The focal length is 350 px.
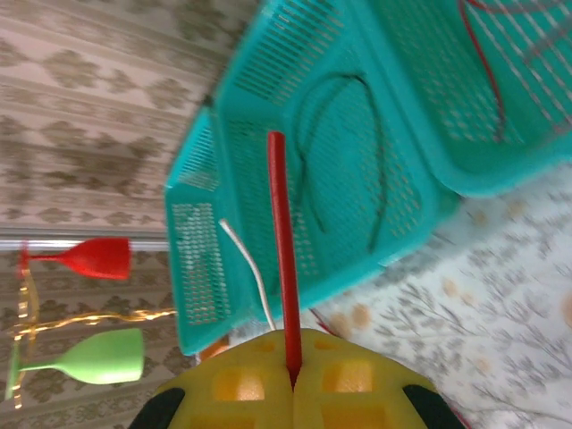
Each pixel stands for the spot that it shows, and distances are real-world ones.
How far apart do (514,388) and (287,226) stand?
0.982ft

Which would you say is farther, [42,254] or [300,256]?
[42,254]

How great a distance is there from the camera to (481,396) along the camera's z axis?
0.29 m

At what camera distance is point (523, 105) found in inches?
10.88

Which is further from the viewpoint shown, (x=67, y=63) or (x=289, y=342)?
(x=67, y=63)

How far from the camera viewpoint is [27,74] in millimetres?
477

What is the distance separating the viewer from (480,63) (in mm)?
299

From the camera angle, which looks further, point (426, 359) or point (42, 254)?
point (42, 254)

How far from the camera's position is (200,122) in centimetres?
59.0

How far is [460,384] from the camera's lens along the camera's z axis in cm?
30.7

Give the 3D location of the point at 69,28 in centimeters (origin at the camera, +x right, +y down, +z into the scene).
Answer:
(-27.8, -23.5, 43.6)

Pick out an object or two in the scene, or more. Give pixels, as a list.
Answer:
- red cable [281,250]
- white cable [253,265]
- red glass [85,257]
- green glass [98,357]

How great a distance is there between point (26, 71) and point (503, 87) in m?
0.58

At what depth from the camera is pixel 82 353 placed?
0.52 m

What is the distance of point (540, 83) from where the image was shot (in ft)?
0.88

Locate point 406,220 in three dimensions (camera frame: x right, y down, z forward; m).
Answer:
(0.122, 0.006, 0.362)

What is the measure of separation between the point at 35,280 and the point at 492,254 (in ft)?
2.96

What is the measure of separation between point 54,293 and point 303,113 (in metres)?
0.70
